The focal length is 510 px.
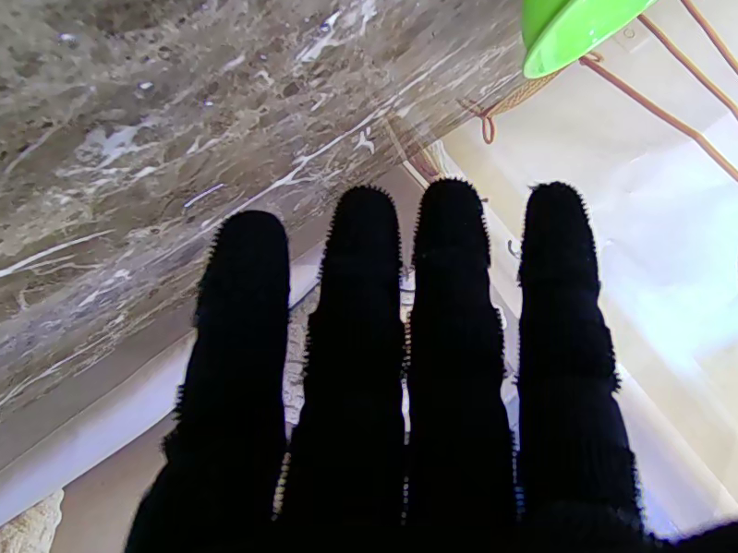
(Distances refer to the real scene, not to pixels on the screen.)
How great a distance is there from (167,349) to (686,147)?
638 millimetres

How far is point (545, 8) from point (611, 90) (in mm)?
439

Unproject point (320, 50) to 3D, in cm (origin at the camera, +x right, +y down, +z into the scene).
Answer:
(-2.2, -10.7, 24.0)

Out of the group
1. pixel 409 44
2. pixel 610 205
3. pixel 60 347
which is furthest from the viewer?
pixel 610 205

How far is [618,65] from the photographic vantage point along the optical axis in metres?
0.614

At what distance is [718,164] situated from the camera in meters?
0.579

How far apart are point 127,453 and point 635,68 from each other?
2.380 feet

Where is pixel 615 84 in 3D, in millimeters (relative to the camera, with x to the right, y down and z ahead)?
(318, -248, 608)

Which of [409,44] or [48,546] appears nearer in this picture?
[409,44]

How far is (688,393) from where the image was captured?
1.659ft

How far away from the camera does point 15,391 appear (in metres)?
0.457

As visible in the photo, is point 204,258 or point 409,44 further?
point 204,258

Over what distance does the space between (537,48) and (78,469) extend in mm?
513

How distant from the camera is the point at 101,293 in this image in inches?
14.48

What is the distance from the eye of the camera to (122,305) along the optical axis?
42.1cm

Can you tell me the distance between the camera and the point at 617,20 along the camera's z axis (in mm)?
328

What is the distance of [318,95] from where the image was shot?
0.923 ft

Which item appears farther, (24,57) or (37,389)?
(37,389)

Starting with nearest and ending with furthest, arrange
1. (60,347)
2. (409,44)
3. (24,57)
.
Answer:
(24,57)
(409,44)
(60,347)

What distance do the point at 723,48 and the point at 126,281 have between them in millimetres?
753

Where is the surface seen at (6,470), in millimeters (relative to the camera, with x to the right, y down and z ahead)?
(-313, 169, 485)

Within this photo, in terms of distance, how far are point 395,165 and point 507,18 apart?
0.228m

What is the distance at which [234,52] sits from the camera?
20.4 centimetres
